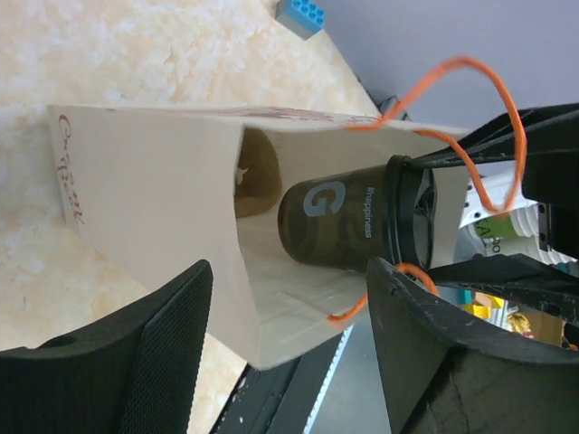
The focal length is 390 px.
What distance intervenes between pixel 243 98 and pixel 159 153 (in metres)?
0.354

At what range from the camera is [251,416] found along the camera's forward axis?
45.3 cm

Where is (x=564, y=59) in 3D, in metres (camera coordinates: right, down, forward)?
(0.425, -0.243, 0.596)

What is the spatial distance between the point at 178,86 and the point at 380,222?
327mm

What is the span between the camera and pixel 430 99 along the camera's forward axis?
2.470 feet

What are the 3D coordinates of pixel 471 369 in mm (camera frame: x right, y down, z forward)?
(30, 25, 63)

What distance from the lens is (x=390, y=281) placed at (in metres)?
0.116

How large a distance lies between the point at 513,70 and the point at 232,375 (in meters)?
0.640

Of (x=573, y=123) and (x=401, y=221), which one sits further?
(x=401, y=221)

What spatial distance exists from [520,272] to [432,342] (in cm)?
20.3

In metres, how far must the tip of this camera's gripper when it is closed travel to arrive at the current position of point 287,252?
0.159

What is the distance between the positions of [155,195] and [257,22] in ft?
1.461

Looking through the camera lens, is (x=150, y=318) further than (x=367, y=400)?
No

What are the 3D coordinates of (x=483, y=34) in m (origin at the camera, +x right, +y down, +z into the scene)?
(0.312, -0.293, 0.623)

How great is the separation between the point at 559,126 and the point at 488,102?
0.577 m

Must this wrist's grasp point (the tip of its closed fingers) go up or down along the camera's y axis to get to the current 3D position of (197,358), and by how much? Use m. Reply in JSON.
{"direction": "down", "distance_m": 0.026}

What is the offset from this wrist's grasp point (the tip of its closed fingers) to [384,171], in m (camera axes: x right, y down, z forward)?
(0.061, -0.049, 0.103)

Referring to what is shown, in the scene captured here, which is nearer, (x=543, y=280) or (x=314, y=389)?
(x=543, y=280)

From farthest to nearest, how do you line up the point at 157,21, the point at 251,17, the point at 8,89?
1. the point at 251,17
2. the point at 157,21
3. the point at 8,89

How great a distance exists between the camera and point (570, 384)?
0.046m

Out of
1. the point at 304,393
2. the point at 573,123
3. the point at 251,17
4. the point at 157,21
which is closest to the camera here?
the point at 573,123

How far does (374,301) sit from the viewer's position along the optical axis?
13.4cm

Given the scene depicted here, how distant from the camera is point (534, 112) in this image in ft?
0.737

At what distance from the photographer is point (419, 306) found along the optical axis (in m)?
0.096

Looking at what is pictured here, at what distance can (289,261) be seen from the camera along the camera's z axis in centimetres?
31.5

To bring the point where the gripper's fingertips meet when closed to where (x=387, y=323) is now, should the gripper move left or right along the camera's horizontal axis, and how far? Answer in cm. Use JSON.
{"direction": "right", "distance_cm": 2.9}

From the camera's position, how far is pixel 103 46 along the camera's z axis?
16.05 inches
